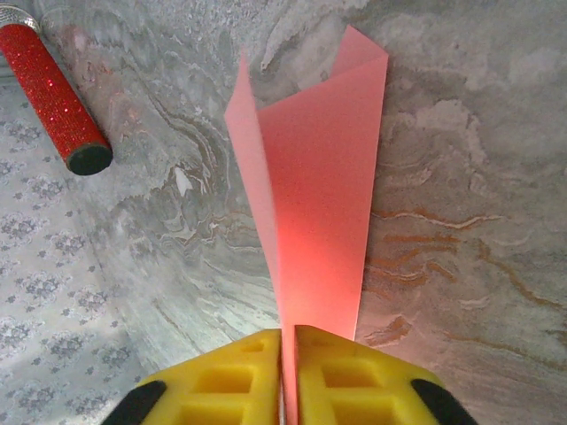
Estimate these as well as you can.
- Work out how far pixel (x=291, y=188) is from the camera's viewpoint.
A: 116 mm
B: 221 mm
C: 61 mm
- A
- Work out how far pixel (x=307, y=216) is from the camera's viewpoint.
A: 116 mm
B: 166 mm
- A
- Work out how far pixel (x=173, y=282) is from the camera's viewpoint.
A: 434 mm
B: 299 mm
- B
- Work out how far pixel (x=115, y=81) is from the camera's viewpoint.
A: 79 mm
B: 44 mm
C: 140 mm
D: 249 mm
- D
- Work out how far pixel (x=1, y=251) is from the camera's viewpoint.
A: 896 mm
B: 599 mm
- B
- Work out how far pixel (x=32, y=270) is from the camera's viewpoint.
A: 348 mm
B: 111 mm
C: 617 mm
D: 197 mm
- C
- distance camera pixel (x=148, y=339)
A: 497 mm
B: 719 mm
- A
